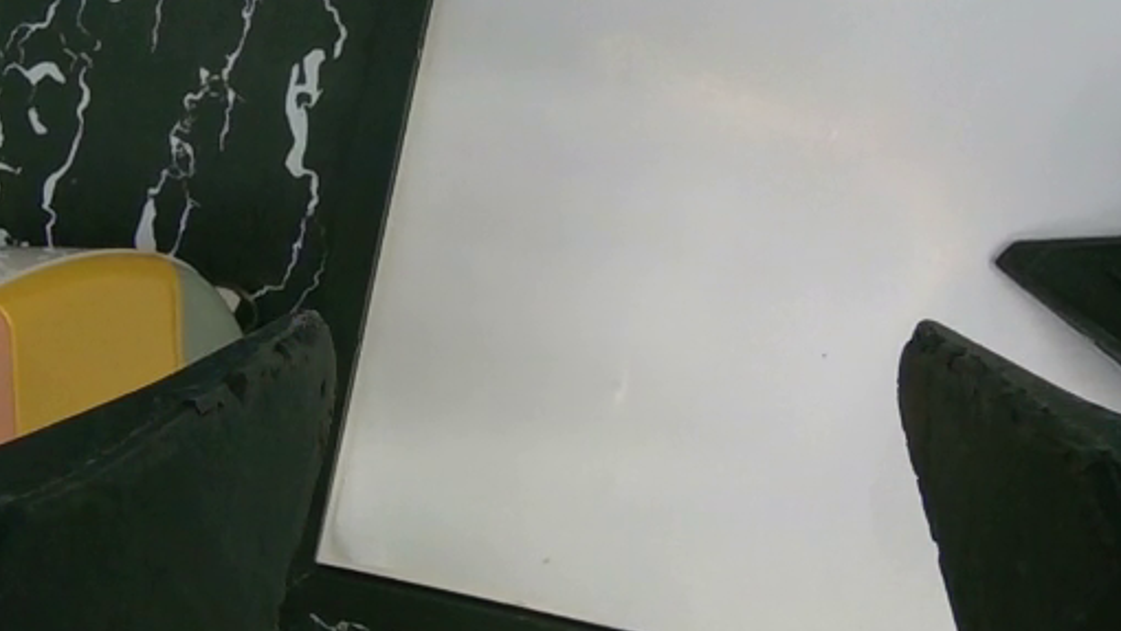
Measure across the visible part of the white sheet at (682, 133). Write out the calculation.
Physical size ≈ 27.8 cm
Opposite edges: (420, 74), (1106, 230)
Size in the image = √((1106 - 420)² + (230 - 74)²) = 704 px
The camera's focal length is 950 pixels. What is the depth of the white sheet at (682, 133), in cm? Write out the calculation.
Distance from the camera = focal length × physical size / size in the image = 950 × 27.8 / 704 = 37.5 cm
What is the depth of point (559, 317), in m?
0.38
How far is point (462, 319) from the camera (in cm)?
38.0
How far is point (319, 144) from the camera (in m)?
0.39
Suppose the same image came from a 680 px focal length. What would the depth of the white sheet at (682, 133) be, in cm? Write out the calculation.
Distance from the camera = focal length × physical size / size in the image = 680 × 27.8 / 704 = 26.9 cm
